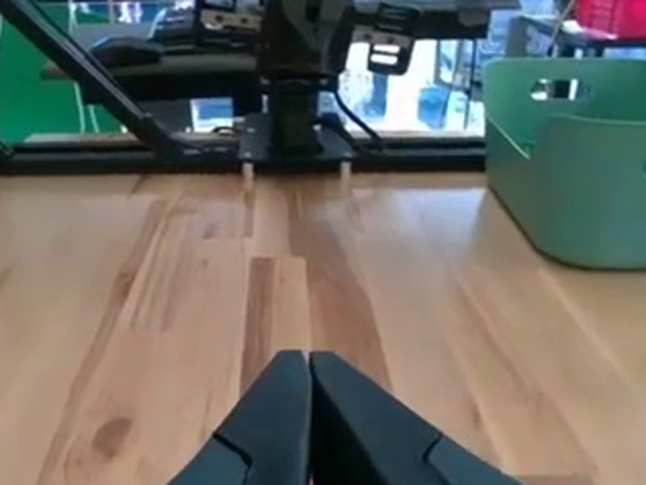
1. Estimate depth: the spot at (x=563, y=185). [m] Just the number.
0.518
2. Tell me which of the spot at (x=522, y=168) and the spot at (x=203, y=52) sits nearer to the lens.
spot at (x=522, y=168)
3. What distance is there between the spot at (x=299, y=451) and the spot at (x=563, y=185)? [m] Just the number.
0.487
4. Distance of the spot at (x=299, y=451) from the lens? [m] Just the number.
0.070
